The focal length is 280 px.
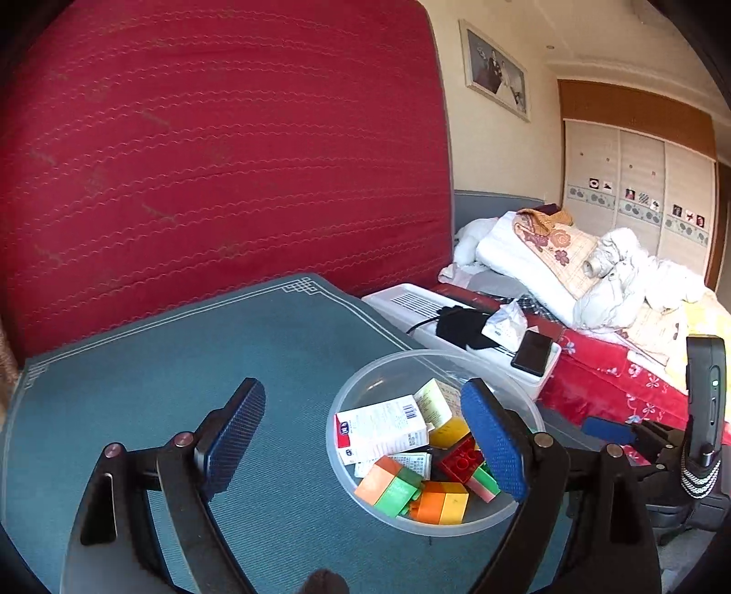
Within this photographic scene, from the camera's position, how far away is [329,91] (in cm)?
63.1

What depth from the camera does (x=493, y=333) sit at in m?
0.550

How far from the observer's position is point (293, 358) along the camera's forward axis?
1.263ft

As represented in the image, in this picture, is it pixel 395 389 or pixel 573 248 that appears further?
pixel 573 248

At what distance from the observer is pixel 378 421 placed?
21.7 centimetres

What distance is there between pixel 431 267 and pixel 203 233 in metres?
0.867

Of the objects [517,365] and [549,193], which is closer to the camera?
[517,365]

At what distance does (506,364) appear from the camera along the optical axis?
0.506 m

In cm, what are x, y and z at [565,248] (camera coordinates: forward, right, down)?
(97.4, 90.4, -25.1)

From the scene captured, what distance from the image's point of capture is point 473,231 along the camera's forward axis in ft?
4.102

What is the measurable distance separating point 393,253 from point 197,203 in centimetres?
64.9

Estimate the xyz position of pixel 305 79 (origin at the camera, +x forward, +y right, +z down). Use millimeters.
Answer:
(574, -150, -619)

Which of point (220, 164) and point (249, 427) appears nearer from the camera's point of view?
point (249, 427)

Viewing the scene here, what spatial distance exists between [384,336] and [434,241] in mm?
776

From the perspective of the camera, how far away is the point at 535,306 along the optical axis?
81.7 cm

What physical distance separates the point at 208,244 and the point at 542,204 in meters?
2.906

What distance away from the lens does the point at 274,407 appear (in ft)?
0.992

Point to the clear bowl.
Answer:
(361, 384)
